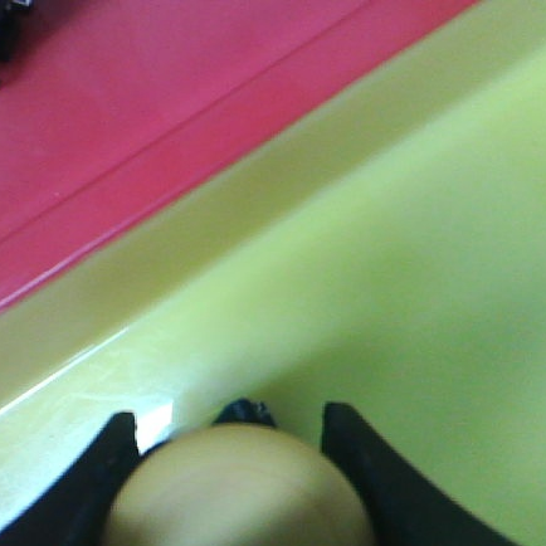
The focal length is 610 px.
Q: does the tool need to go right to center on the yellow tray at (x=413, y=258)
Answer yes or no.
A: Yes
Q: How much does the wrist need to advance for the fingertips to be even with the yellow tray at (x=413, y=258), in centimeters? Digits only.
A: 6.5
